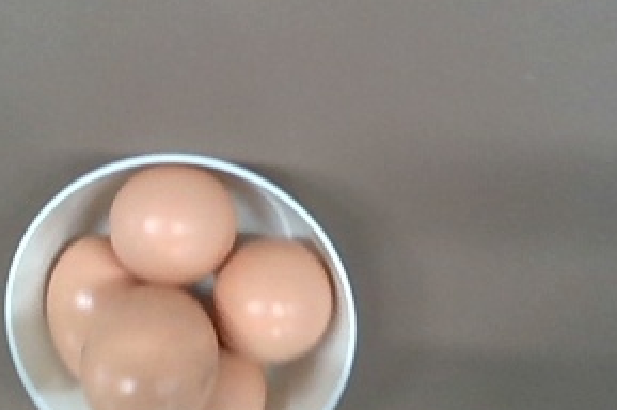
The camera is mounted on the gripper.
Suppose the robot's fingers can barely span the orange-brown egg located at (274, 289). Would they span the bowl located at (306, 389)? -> no
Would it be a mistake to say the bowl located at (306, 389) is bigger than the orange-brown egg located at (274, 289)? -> no
